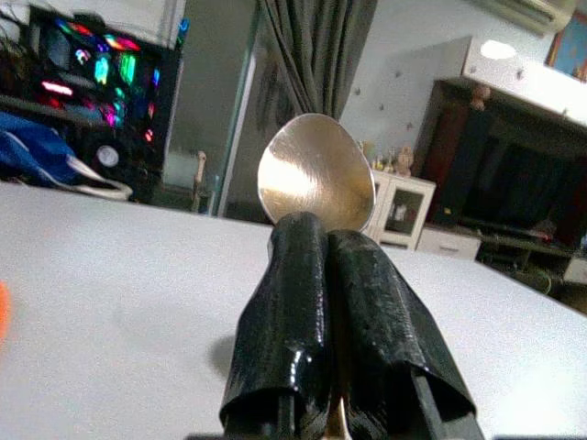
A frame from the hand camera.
1. Is a metal spoon visible? Return a boolean.
True
